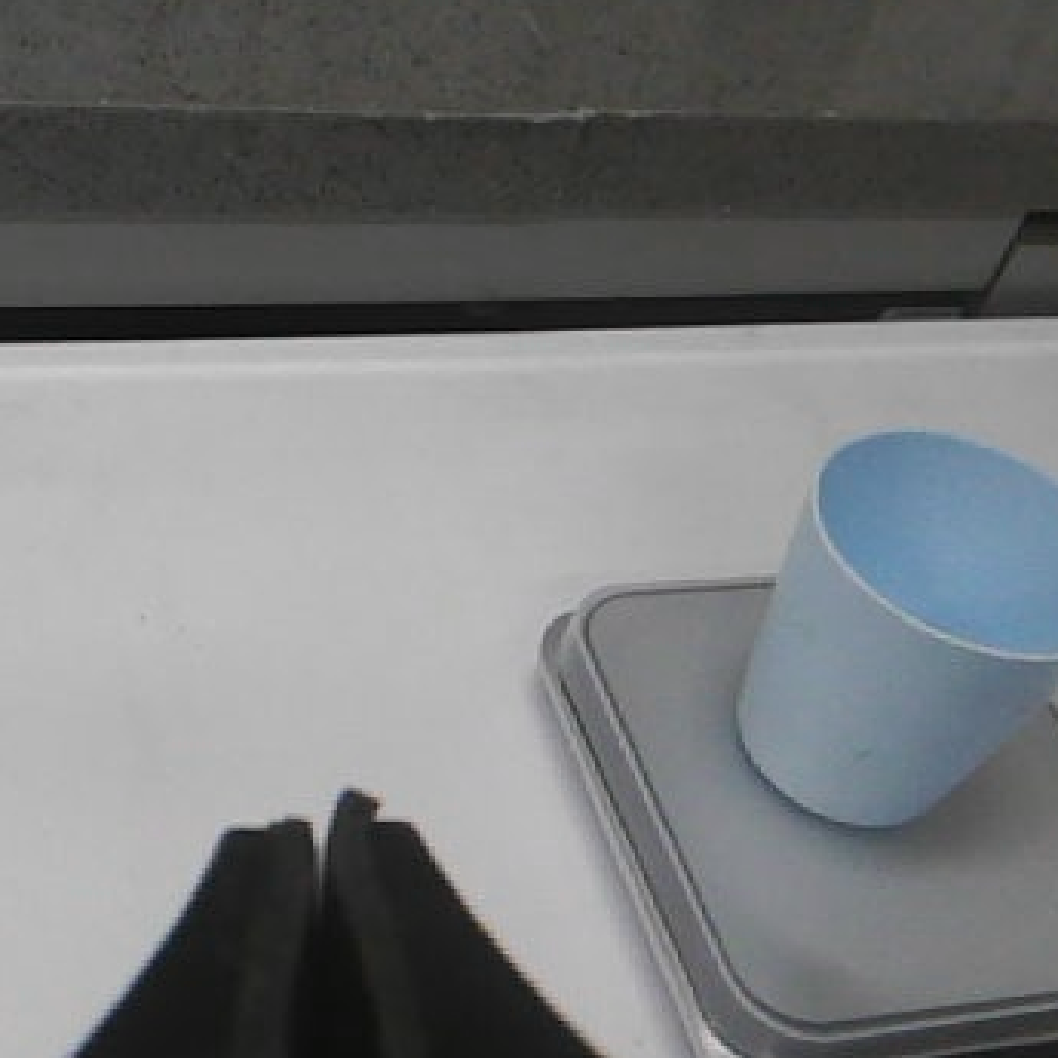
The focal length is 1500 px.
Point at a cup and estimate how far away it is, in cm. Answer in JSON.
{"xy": [949, 584], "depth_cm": 39.5}
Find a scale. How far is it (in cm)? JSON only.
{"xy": [964, 1035], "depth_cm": 36.8}
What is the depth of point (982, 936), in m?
0.381
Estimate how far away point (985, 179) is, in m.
0.584
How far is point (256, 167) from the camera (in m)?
0.508
